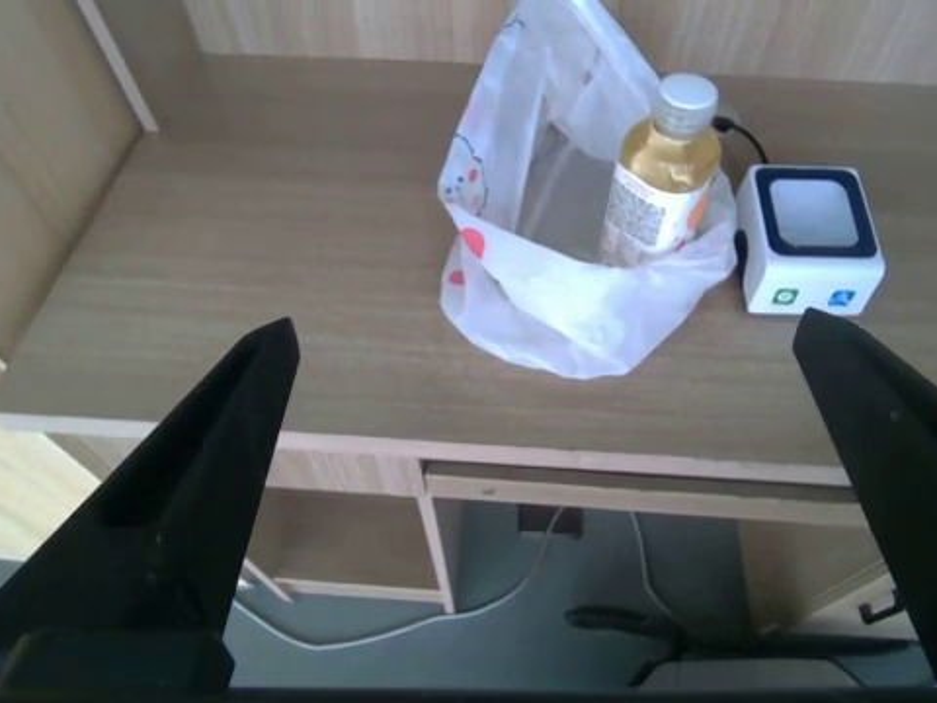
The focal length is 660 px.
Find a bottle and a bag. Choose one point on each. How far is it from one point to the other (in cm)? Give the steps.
Bottle: at (672, 153), depth ≈ 41.1 cm
Bag: at (569, 315), depth ≈ 43.5 cm
Offset in the image plane ≈ 11.9 cm
Depth offset = 43.5 − 41.1 = 2.4 cm
Distance = √(offset in the image plane² + depth offset²) = √(11.9² + 2.4²) = 12.1 cm
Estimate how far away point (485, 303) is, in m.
0.468
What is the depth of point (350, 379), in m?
0.480
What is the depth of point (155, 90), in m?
0.633
